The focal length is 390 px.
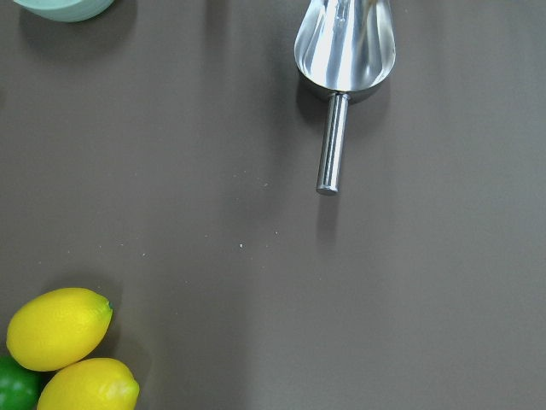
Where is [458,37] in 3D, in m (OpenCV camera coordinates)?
(0.194, -0.175, 0.413)

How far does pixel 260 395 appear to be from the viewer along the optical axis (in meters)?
0.37

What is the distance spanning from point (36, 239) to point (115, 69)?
197mm

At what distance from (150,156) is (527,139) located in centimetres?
38.2

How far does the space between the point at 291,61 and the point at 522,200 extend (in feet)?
0.89

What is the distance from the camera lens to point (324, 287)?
38.0 centimetres

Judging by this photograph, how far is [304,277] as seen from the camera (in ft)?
1.25

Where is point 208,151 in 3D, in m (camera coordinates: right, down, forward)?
(-0.068, -0.054, 0.407)

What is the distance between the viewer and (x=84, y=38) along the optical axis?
1.426 feet

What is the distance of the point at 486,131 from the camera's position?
39.6cm

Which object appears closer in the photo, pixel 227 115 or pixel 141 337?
pixel 141 337

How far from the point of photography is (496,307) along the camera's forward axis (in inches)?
14.53

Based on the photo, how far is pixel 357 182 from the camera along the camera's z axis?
0.39 meters

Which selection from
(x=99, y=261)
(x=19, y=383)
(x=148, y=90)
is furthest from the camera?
(x=148, y=90)

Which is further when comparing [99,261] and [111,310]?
[99,261]

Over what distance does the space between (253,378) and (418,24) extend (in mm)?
397

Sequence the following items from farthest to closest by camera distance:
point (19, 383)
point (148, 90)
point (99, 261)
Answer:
point (148, 90) > point (99, 261) > point (19, 383)

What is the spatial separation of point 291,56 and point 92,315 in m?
0.32

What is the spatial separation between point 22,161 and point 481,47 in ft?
1.63

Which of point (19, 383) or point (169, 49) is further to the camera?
point (169, 49)

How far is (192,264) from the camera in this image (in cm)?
38.9

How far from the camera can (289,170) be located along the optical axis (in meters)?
0.40

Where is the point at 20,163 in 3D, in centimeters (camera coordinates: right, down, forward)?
(-26.8, -4.2, 41.5)
